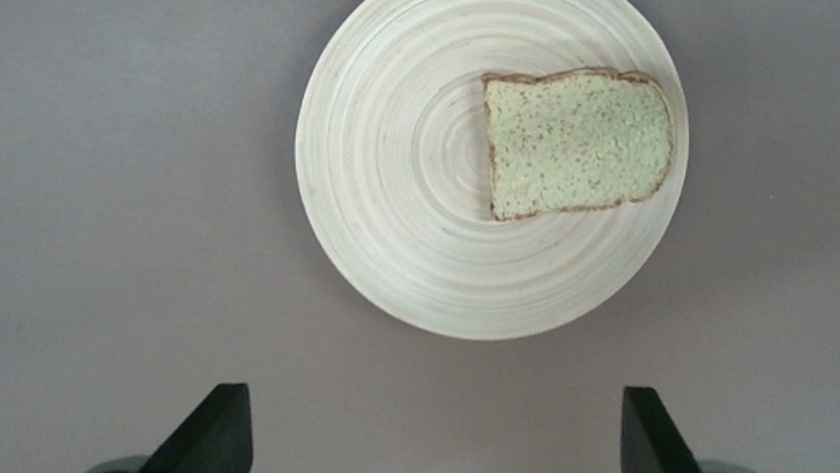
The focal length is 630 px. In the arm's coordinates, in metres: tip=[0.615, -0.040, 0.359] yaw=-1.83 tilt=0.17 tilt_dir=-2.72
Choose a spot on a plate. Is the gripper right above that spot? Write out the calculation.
Plate: at (408, 163)
Spot straight below the gripper: (416, 170)
Error right in the image ≈ -0.007 m
Error up in the image ≈ 0.006 m
Image right, in the arm's axes = (cos(yaw), sin(yaw)) = (cos(-1.83), sin(-1.83)) = (-0.256, -0.967)
Image up, in the arm's axes = (-sin(yaw), cos(yaw)) = (0.967, -0.256)
Move = error right * image right + error up * image up = -0.007 * (-0.256, -0.967) + 0.006 * (0.967, -0.256) = (0.008, 0.005) m
New position = tip + move = (0.615, -0.040) + (0.008, 0.005) = (0.623, -0.035) m
Length of the move = sqrt(0.008^2 + 0.005^2) = 0.009 m
Lined up (within 0.02 m)? 0.009 < 0.02, so yes
